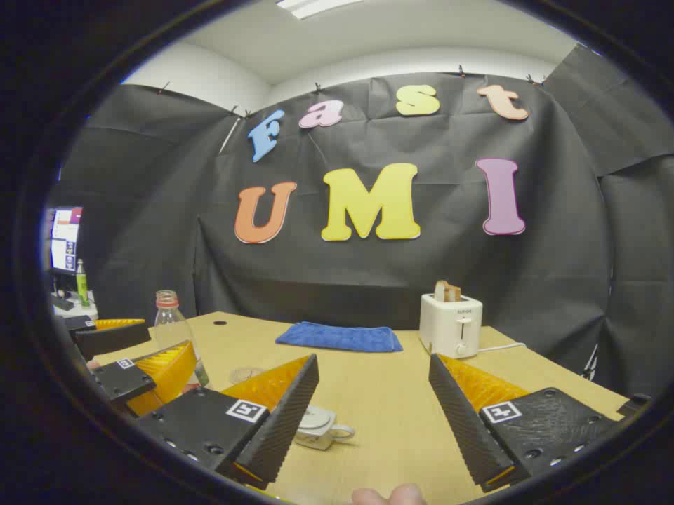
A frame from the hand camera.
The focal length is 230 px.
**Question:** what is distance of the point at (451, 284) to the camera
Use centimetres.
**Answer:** 67.5 cm

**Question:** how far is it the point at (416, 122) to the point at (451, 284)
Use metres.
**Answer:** 0.759 m

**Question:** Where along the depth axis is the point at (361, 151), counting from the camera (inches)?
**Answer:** 34.1 in

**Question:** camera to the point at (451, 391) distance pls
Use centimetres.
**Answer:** 8.2 cm

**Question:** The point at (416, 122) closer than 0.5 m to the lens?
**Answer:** no

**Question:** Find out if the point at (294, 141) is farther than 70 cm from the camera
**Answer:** yes

